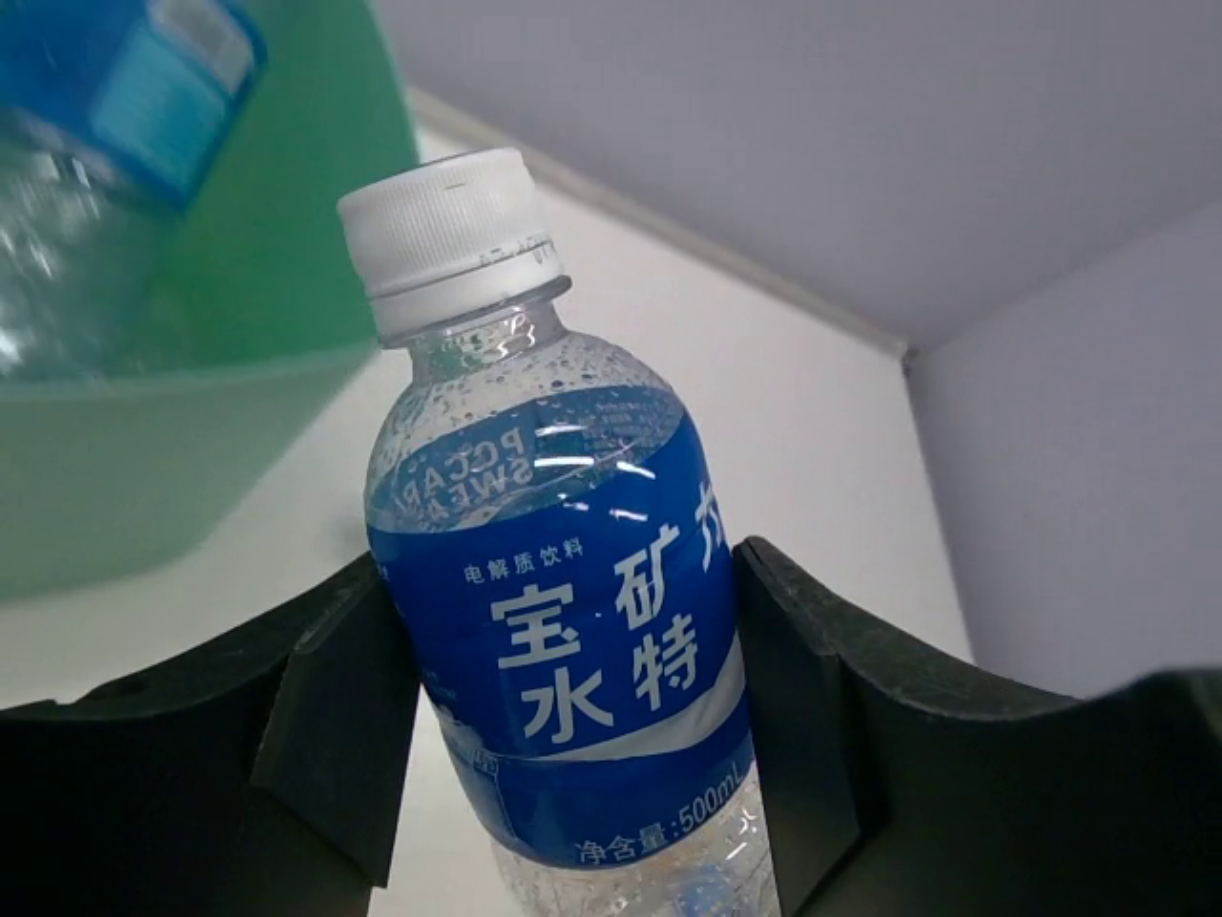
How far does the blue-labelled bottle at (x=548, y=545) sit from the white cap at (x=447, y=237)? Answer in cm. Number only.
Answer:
4.6
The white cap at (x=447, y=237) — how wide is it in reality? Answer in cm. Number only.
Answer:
2.9
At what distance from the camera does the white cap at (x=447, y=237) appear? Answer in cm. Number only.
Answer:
10.7
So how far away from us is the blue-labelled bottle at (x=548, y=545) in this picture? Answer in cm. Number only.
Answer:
10.2
